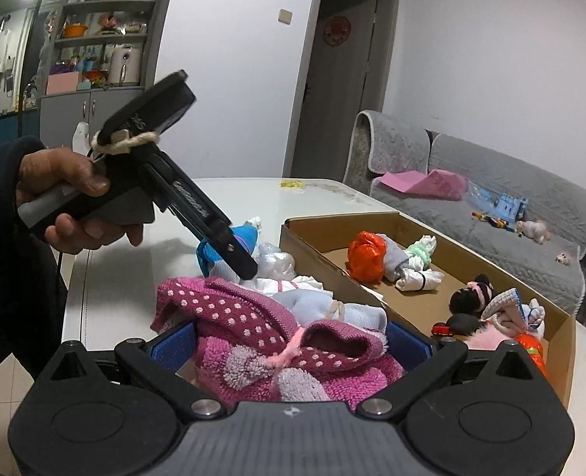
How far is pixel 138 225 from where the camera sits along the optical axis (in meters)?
0.231

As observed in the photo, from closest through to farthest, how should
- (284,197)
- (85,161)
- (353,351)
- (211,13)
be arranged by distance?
(353,351) < (85,161) < (284,197) < (211,13)

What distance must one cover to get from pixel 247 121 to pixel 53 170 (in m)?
1.504

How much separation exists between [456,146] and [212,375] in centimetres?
187.3

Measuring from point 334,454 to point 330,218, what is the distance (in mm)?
327

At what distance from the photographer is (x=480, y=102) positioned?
140.2cm

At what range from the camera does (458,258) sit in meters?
0.359

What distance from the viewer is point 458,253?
0.359 meters

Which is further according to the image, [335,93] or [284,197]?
[335,93]

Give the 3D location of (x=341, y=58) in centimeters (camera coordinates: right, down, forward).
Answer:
(41.1, -153.1, 209.7)

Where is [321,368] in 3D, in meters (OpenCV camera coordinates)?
(0.011, 0.052, 0.107)

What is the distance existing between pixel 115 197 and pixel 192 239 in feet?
0.538

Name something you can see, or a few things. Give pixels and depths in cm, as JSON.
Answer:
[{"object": "grey sofa", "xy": [487, 208], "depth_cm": 119.9}]

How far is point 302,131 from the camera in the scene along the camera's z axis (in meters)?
2.624

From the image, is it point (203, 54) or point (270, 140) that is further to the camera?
point (270, 140)

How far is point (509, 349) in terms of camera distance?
0.070 m

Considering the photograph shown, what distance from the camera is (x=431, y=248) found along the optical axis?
0.363 meters

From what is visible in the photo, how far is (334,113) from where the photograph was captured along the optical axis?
7.530 feet
